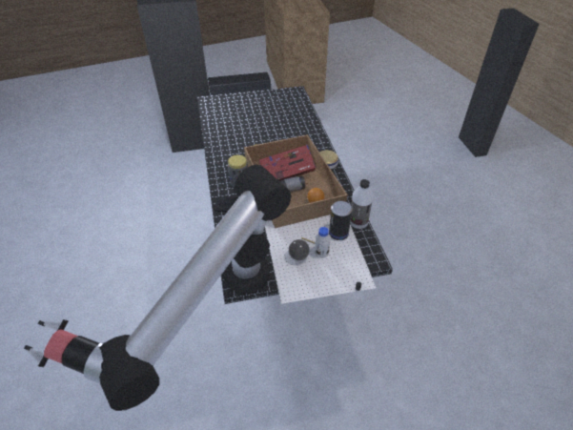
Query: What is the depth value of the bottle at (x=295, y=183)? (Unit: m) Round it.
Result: I'd estimate 1.5 m.
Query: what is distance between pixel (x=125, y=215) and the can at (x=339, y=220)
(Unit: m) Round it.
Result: That's roughly 1.6 m.
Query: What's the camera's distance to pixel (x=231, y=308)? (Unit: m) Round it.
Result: 2.1 m, roughly.
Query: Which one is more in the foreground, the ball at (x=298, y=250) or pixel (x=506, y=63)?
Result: The ball at (x=298, y=250) is closest.
